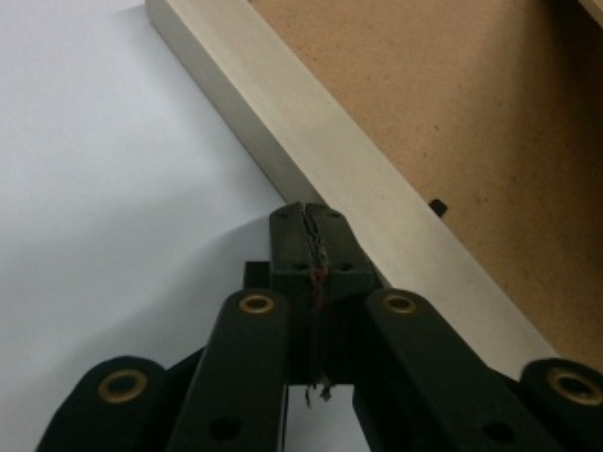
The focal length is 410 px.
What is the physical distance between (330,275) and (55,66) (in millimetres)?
117

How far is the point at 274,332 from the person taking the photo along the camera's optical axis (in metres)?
0.07

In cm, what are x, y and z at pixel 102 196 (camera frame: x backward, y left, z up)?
(-11.2, 5.7, 0.8)

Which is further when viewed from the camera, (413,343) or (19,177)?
(19,177)

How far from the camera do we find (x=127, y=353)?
0.10 meters

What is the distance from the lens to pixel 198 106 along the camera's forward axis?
13.2 centimetres

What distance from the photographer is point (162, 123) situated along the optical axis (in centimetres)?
12.6

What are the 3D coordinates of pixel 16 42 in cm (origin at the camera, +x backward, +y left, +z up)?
(-12.9, 9.6, 6.2)

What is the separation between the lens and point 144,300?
103 millimetres

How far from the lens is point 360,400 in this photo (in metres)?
0.08

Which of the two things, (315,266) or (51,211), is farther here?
(51,211)

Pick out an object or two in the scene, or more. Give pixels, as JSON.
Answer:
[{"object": "pale frame rail", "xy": [357, 177]}]

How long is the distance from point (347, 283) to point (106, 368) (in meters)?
0.04

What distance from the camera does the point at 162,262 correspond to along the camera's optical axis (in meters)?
0.11

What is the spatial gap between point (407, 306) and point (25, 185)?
10.6cm

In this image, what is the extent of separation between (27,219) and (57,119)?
1.35 inches

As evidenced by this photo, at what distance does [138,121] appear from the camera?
12.4 centimetres

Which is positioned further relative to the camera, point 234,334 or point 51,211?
point 51,211
